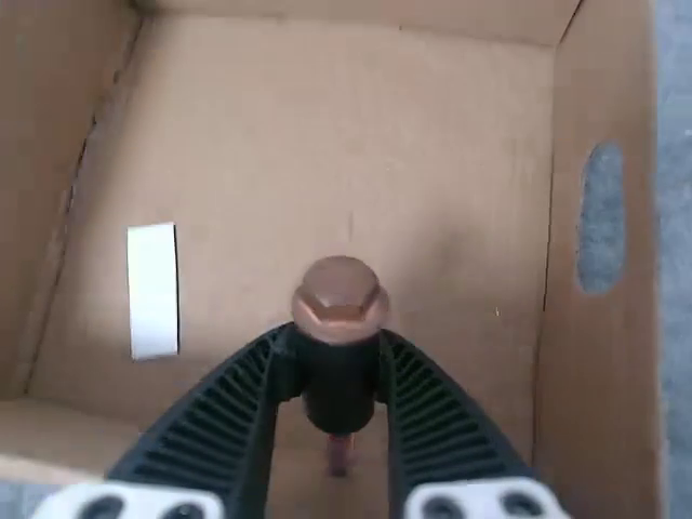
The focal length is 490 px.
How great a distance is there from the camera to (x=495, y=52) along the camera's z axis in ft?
0.715

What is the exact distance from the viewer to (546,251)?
19.0 cm

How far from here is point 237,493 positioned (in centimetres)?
7.5

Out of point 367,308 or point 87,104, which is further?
point 87,104

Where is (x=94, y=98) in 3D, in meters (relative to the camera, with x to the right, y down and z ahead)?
(-0.110, -0.068, 0.206)

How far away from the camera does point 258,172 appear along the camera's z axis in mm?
206

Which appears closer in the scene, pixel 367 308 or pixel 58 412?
pixel 367 308

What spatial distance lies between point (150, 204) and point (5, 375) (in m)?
0.080

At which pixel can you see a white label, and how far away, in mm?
(152,290), 192 mm

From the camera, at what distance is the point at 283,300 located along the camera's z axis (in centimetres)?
19.0

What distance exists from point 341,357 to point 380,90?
0.479 feet

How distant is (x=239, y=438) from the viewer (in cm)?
8.6

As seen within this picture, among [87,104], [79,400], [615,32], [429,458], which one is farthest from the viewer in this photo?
[87,104]

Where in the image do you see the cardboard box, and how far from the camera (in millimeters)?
(433, 162), 205 millimeters

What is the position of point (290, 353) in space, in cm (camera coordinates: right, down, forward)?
(-1.5, 2.1, 11.1)

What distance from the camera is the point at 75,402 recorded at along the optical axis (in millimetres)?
180

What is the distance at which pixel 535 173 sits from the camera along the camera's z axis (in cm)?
20.0

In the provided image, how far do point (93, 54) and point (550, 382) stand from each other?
0.221 m

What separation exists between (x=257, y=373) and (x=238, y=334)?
3.38 inches
